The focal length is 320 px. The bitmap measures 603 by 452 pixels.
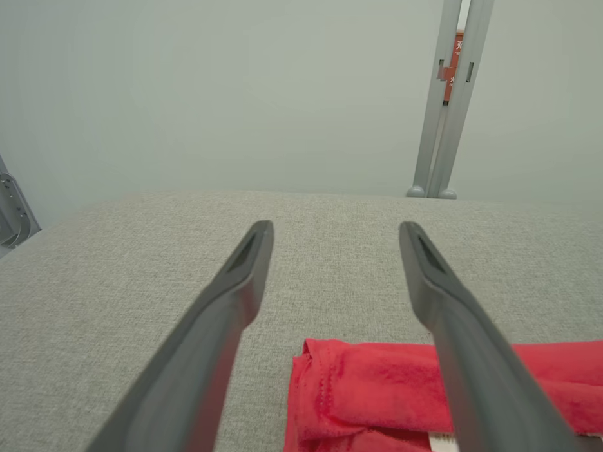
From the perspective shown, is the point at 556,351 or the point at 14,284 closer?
the point at 556,351

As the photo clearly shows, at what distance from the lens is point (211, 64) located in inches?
23.74

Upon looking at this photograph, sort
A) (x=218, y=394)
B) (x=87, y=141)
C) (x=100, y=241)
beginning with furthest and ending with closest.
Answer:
(x=87, y=141) > (x=100, y=241) > (x=218, y=394)

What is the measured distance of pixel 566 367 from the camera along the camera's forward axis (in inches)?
6.54

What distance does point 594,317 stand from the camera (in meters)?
0.213

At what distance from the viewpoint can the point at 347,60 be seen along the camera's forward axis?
56.6cm

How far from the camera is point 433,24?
1.691 feet

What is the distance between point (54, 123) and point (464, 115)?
0.874 metres

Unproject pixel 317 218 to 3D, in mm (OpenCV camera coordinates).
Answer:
(18, -9, 343)

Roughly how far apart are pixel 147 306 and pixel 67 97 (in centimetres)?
65.8

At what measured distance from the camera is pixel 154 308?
246mm

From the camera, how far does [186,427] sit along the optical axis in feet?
0.189

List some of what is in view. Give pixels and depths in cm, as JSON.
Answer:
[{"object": "pale wall", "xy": [236, 89], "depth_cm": 62.2}, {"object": "metal post", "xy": [455, 89], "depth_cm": 56.3}]

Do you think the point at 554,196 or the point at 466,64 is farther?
the point at 554,196

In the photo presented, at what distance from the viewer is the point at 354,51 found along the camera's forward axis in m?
0.556

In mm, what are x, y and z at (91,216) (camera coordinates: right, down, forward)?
(-242, -11, 378)

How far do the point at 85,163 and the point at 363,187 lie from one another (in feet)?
2.126

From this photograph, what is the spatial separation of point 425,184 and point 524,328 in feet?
1.692
